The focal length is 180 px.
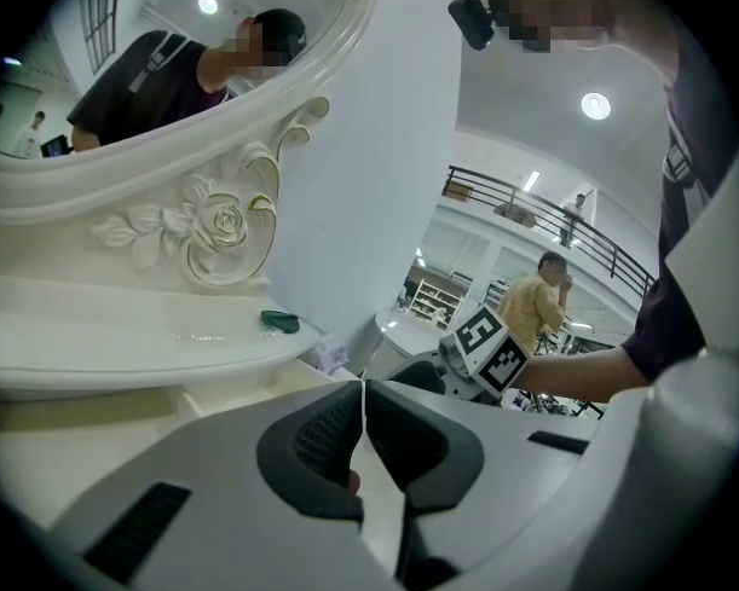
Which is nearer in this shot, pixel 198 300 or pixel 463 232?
pixel 198 300

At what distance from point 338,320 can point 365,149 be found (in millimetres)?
564

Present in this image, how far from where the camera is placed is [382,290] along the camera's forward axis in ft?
3.556

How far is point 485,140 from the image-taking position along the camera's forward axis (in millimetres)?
3183

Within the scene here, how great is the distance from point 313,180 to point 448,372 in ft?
1.300

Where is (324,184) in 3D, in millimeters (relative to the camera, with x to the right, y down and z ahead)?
(-91, -230, 338)

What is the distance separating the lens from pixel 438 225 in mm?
3305

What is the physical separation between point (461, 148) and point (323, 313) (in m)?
5.032

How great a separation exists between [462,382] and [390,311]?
1.194 m

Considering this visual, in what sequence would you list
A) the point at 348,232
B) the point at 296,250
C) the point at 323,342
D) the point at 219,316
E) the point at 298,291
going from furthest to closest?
1. the point at 348,232
2. the point at 298,291
3. the point at 296,250
4. the point at 323,342
5. the point at 219,316

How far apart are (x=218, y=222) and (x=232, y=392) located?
190 mm

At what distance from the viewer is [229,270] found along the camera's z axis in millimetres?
212

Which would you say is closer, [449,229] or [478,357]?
[478,357]

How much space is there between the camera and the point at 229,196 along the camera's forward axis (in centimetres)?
16.2

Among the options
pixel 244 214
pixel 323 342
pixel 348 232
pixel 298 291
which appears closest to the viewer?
pixel 244 214

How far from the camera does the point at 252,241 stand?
224mm

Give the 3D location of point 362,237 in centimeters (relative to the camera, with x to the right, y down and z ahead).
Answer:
(-2.3, -19.0, 58.3)

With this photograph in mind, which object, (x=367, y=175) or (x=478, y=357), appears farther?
(x=367, y=175)

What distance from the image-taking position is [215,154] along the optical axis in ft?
0.411

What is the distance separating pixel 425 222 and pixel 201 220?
4.906ft

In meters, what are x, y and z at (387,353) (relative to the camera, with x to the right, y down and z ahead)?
(0.086, 0.274, 0.844)

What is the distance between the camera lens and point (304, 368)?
8.65 inches

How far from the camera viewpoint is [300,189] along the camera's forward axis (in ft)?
0.966
